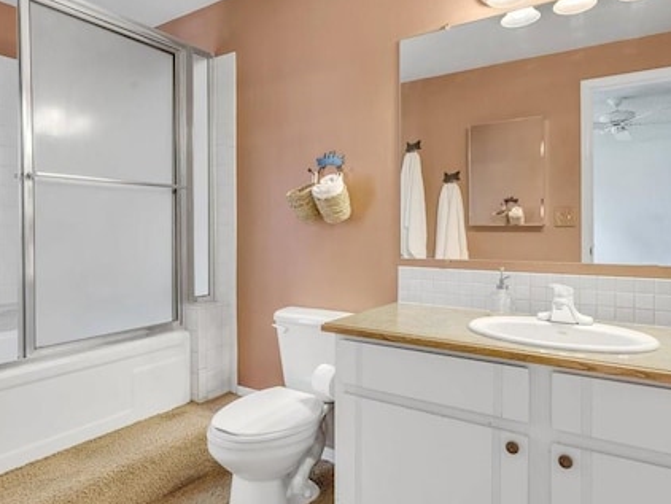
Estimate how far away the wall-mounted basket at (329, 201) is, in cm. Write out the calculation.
Edge pixels: (324, 175), (342, 222)
True size ≈ 23.6 cm
Size in pixels = sqrt((342 - 324)^2 + (222 - 175)^2) = 50 px
Focal length ≈ 480 px
Depth = focal length * true size / size in pixels = 480 * 23.6 / 50 = 226.6 cm
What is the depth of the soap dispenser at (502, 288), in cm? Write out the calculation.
Edge pixels: (501, 267), (501, 315)
True size ≈ 17.8 cm
Size in pixels = 315 - 267 = 48 px
Depth = focal length * true size / size in pixels = 480 * 17.8 / 48 = 178.0 cm
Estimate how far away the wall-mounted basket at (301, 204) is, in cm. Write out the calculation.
Edge pixels: (302, 185), (312, 221)
True size ≈ 18.2 cm
Size in pixels = sqrt((312 - 302)^2 + (221 - 185)^2) = 37 px
Depth = focal length * true size / size in pixels = 480 * 18.2 / 37 = 236.1 cm
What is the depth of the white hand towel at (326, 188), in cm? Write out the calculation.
Edge pixels: (311, 192), (344, 181)
True size ≈ 15.9 cm
Size in pixels = sqrt((344 - 311)^2 + (192 - 181)^2) = 35 px
Depth = focal length * true size / size in pixels = 480 * 15.9 / 35 = 218.1 cm
